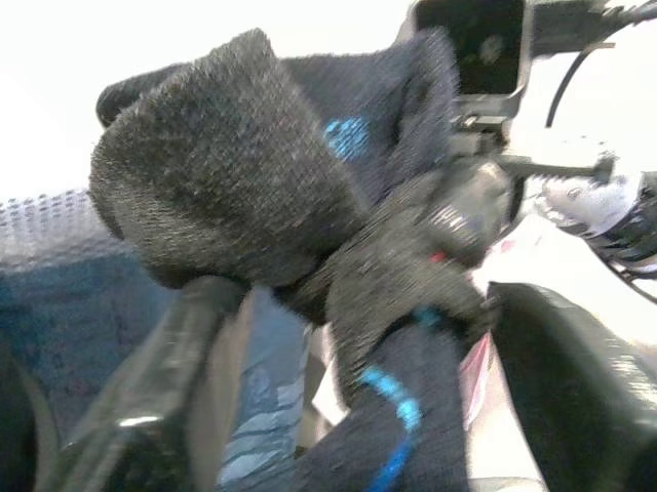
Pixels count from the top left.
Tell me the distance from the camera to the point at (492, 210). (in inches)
4.1 inches
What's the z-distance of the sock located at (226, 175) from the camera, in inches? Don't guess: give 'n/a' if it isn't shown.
3.2 inches
